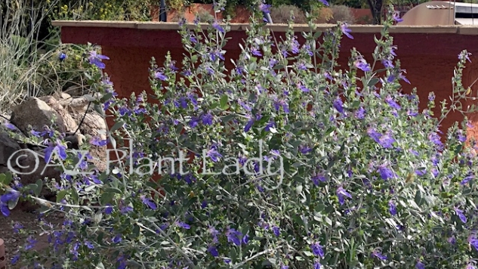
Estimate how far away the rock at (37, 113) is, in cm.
437.9
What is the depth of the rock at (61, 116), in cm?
458.2
